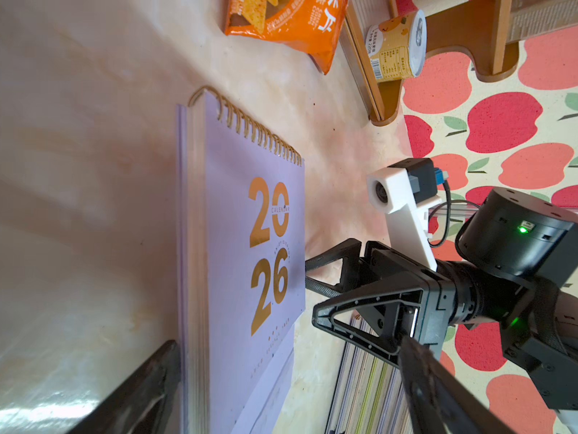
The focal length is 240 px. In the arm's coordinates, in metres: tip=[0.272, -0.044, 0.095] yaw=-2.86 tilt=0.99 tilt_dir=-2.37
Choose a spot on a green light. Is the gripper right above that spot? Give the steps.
Green light: pixel (522, 229)
Going straight down, the gripper lands at: (234, 325)
Offset right in the picture ~ 0.163 m
Offset up in the picture ~ 0.033 m
Picture right, in the arm's axes = (cos(yaw), sin(yaw)) = (cos(-2.86), sin(-2.86)) = (-0.961, -0.278)
Picture up, in the arm's axes = (-sin(yaw), cos(yaw)) = (0.278, -0.961)
Move = offset right * picture right + offset up * picture up = 0.163 * (-0.961, -0.278) + 0.033 * (0.278, -0.961) = (-0.147, -0.077) m
New position = tip + move = (0.272, -0.044) + (-0.147, -0.077) = (0.125, -0.121) m
Distance to move = sqrt((-0.147)**2 + (-0.077)**2) = 0.166 m
Lined up (within 0.02 m)? 0.166 >= 0.02, so no
